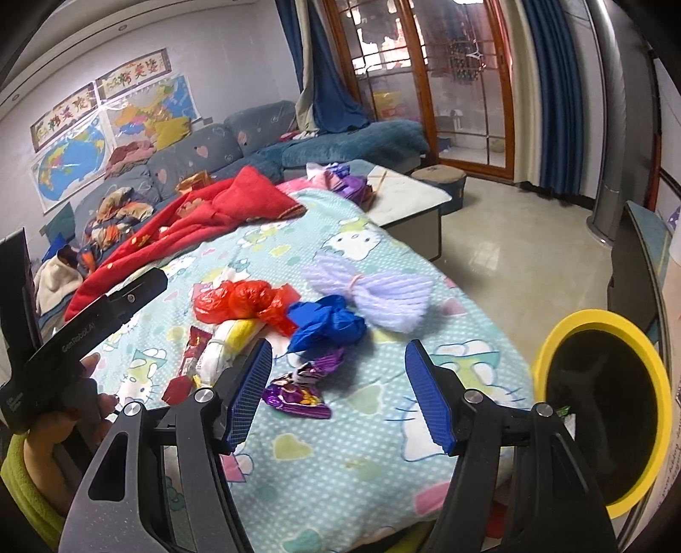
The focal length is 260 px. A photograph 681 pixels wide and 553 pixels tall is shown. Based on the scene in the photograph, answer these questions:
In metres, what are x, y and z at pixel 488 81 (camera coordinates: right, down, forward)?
(1.204, -1.595, 1.374)

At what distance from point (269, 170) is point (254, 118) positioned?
3.285 feet

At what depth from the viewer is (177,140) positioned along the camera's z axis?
6.739 feet

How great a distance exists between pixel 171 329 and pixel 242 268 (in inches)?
5.97

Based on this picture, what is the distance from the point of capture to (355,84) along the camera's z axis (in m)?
2.155

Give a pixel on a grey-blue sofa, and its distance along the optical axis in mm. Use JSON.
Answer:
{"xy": [221, 149], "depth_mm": 2267}

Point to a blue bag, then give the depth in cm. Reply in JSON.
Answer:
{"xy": [326, 321], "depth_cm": 22.2}

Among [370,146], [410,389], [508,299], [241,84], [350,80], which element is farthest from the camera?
[241,84]

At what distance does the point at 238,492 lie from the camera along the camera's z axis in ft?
0.470

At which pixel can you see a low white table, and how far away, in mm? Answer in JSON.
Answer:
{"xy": [404, 200], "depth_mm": 796}

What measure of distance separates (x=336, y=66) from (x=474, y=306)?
2816 mm

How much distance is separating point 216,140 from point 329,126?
3.895 ft

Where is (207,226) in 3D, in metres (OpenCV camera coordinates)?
(-0.297, -0.119, 0.534)

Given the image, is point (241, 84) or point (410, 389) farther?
point (241, 84)

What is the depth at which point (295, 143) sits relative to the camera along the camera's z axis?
206.1 centimetres

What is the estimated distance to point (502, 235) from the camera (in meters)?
1.222

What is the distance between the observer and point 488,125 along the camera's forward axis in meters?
1.641

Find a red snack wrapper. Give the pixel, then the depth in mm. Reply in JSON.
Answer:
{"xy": [190, 362], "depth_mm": 238}

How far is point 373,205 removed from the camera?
31.55 inches

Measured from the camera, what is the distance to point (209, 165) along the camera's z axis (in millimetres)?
2210

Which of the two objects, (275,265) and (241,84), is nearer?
(275,265)

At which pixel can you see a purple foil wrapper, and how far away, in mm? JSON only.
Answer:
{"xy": [298, 391], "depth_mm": 200}

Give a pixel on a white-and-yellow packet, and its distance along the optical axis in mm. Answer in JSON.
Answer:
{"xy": [230, 340], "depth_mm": 237}
